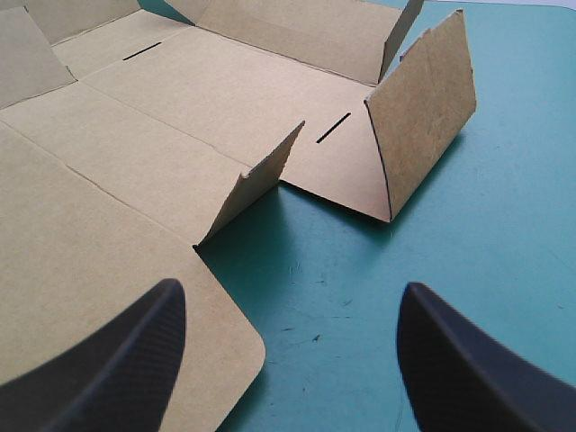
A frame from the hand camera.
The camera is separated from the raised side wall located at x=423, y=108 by 34.5 cm.
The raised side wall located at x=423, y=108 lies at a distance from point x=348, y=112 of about 11.8 cm.
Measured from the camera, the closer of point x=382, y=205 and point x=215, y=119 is point x=382, y=205.
